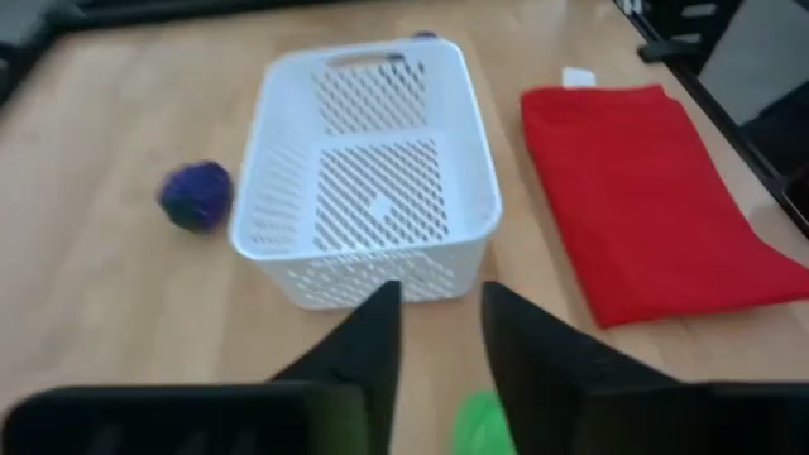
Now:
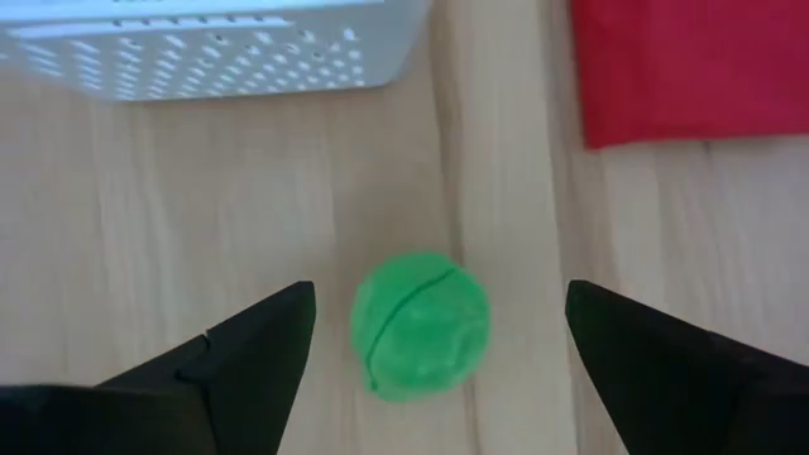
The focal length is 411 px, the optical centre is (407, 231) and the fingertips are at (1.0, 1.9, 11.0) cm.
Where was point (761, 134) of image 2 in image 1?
[712, 311]
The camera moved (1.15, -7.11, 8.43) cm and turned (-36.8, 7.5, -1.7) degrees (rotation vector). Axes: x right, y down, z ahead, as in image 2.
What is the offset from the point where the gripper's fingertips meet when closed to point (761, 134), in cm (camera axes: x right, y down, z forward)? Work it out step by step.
In image 1: (712, 311)
Lens distortion: small
With the camera's turn undone = (712, 311) rotated by (36.8, -7.5, 1.7) degrees = (656, 46)
Shift in x = 656 − 761 = -105 px
Pixels from centre = 656 − 407 = 249 px
Depth = (focal length × move right − pixels from centre × move ahead) / shift = (411 × 1.15 − 249 × 8.43) / (-105) = (472.65 − 2099.07) / (-105) = -1626.42 / (-105) = 15.5 cm
Right of the camera ≈ 13.5 cm
Down from the camera ≈ -3.7 cm
Offset = (right, down, depth) − fingertips = (13.5, -3.7, 15.5) − (1.0, 1.9, 11.0) = (12.5, -5.6, 4.5) cm
Between the fingers? no
